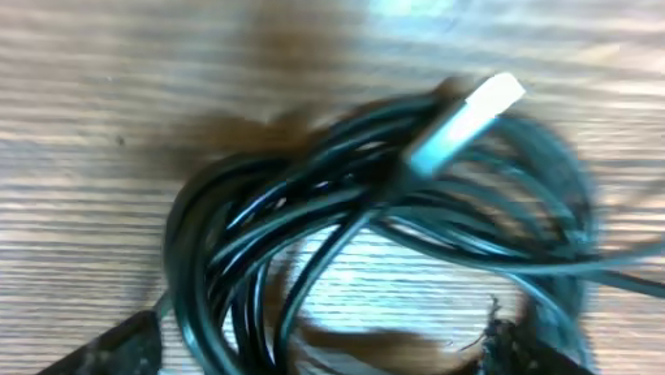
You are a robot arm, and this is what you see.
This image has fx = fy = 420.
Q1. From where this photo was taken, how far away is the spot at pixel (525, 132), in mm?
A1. Around 119 millimetres.

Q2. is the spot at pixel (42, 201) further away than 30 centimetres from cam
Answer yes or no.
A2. No.

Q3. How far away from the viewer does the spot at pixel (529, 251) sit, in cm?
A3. Around 12.6 centimetres.

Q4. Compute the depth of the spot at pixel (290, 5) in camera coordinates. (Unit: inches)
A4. Around 4.3 inches.

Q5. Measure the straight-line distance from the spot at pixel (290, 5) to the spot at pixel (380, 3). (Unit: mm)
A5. Around 23 millimetres.

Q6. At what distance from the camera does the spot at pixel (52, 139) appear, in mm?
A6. Around 119 millimetres.

